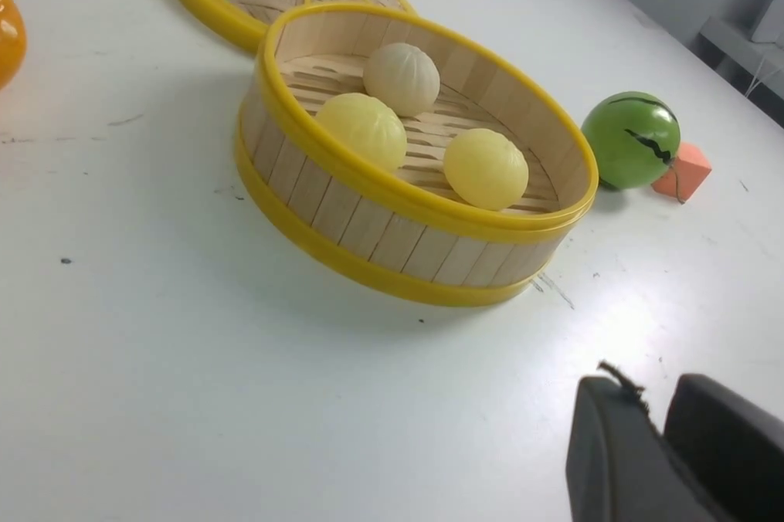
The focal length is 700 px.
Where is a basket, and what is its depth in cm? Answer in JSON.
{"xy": [373, 228], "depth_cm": 35.6}
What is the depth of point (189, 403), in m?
0.289
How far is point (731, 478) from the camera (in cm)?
9.4
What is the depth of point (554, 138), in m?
0.476
